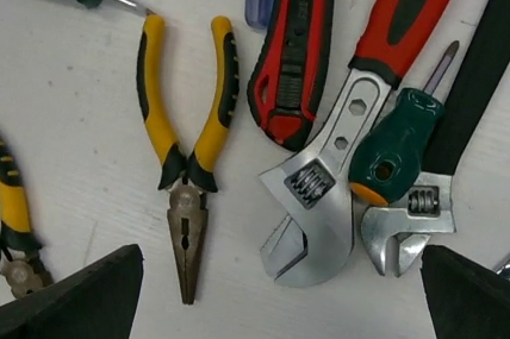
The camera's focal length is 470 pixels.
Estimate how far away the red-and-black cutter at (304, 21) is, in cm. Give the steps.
Physical size ≈ 3.1 cm
Endpoints: (273, 16), (332, 27)
Apparent size = sqrt((332 - 273)^2 + (27 - 16)^2) = 60 px
Distance = focal length * physical size / apparent size = 470 * 3.1 / 60 = 24.3 cm
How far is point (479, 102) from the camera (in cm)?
24.3
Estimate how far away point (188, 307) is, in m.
0.273
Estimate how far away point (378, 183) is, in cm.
22.2
